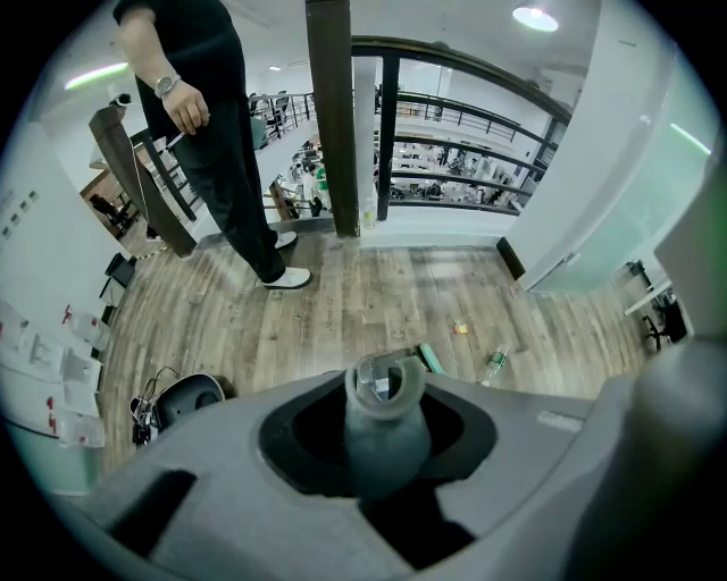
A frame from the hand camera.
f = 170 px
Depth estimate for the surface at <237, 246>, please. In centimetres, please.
Close to 61.8cm.
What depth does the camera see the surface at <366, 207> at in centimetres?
94.0cm or so.
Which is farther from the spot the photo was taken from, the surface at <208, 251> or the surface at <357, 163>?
It would be the surface at <208, 251>.
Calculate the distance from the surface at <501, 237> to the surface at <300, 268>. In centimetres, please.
143.3cm
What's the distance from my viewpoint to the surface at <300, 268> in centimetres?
101.2cm.
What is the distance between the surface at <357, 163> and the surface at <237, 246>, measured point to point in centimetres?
My estimate is 79.2cm.
